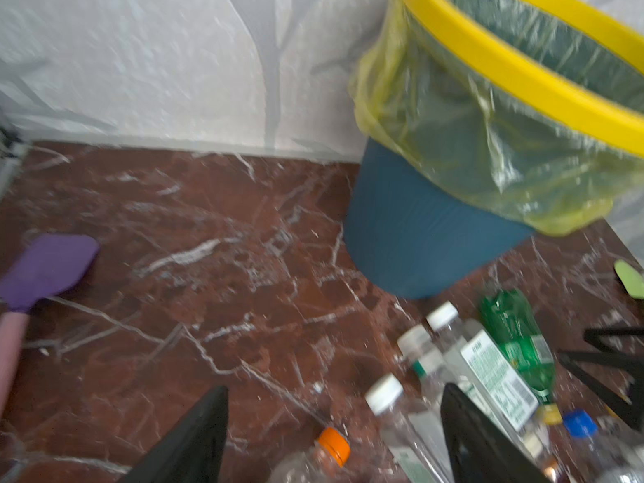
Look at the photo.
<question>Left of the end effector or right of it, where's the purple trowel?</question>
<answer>I'd say left.</answer>
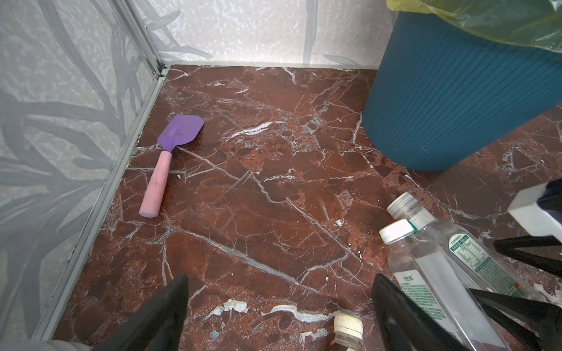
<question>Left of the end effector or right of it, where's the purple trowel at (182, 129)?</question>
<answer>I'd say left.</answer>
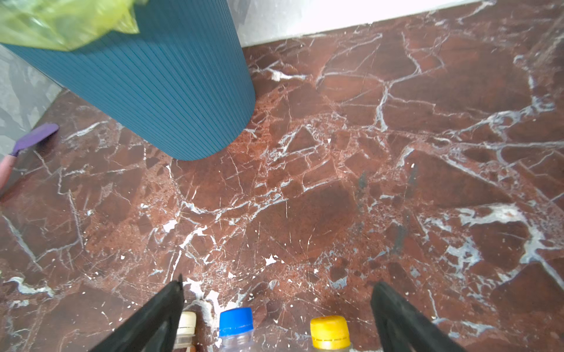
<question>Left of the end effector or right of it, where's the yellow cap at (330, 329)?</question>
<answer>I'd say right.</answer>
